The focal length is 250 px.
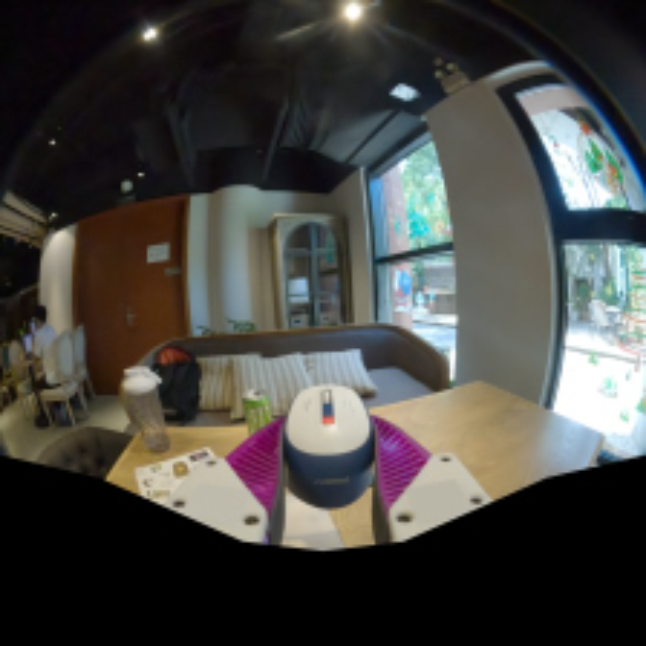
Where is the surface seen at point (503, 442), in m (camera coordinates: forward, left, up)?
(0.423, -0.423, -0.283)

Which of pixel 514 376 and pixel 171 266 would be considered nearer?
pixel 514 376

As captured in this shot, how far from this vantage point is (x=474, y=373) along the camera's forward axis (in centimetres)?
128.6

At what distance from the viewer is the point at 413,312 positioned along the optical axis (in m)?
2.156

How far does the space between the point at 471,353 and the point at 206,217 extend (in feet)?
10.111

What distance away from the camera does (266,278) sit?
2950 millimetres

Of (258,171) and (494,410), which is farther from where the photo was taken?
(258,171)

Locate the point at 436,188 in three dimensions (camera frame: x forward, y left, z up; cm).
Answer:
(170.2, -92.8, 109.2)

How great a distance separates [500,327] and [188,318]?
9.681ft

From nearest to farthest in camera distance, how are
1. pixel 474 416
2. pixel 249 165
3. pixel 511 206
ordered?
pixel 474 416 < pixel 511 206 < pixel 249 165

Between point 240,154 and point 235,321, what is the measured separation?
2.172 metres

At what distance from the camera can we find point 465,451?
1.440 feet

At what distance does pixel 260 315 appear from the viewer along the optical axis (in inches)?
115.34

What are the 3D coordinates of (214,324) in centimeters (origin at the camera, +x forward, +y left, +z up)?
(278.1, 127.6, -2.4)

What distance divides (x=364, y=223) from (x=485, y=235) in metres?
1.598

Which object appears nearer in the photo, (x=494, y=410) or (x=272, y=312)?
(x=494, y=410)

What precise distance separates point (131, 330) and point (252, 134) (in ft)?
8.479

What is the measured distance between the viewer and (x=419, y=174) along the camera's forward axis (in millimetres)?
1862

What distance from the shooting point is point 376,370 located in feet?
5.010

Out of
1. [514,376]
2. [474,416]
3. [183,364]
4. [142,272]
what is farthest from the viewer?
[142,272]

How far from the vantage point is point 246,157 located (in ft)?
8.685

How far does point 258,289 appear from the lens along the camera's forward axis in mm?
2909

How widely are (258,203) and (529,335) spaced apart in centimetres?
314.4
